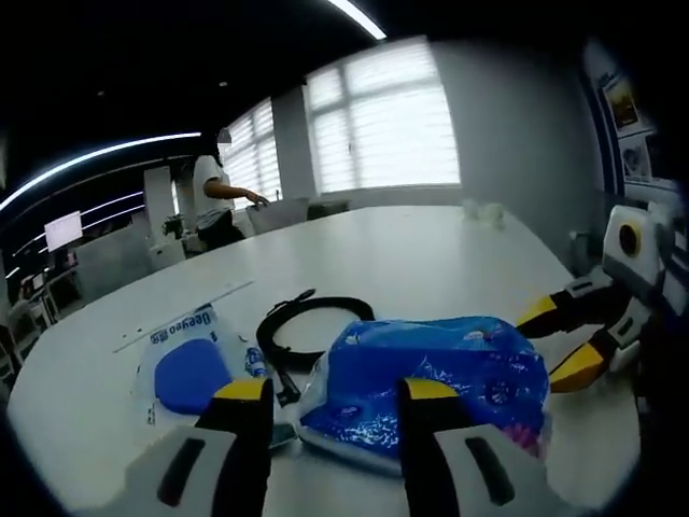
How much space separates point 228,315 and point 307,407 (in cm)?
22.8

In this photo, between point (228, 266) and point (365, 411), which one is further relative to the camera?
point (228, 266)

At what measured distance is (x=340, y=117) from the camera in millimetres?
2094

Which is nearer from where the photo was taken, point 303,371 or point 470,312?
point 303,371

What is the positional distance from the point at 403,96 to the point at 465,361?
94.08 inches

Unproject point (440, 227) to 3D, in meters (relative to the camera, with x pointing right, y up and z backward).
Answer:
(0.314, 0.144, -0.656)

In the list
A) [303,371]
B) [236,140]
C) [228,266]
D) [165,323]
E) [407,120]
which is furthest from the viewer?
[236,140]

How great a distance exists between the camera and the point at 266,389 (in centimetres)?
9.5

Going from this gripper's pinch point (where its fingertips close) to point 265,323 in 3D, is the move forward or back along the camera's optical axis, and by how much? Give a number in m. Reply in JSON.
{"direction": "forward", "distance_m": 0.109}

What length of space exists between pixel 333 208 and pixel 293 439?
2.333m

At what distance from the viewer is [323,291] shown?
327 millimetres

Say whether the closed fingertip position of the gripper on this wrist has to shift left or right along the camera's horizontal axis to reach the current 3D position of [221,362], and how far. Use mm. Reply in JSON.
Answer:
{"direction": "left", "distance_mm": 104}

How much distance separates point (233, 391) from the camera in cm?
8.7

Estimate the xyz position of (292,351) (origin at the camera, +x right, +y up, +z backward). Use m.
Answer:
(-0.046, -0.073, -0.204)

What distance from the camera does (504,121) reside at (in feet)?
3.844

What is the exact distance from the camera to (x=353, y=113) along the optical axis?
6.541ft

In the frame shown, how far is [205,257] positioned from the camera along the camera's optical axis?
73.9 cm

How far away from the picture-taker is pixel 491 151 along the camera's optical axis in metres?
1.363

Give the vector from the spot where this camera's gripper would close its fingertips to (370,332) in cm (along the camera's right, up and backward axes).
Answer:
(2.0, 1.6, -0.5)

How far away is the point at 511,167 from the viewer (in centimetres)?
129.9

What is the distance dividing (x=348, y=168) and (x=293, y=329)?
7.773 feet

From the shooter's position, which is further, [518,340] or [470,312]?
[470,312]

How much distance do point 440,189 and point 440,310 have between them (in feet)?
6.231

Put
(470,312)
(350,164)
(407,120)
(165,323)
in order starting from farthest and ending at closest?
(350,164) → (407,120) → (165,323) → (470,312)

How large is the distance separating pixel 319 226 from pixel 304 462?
0.939m

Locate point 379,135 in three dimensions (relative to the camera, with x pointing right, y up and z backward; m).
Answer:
(0.387, 1.378, -1.945)

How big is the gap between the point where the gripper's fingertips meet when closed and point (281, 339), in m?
0.118
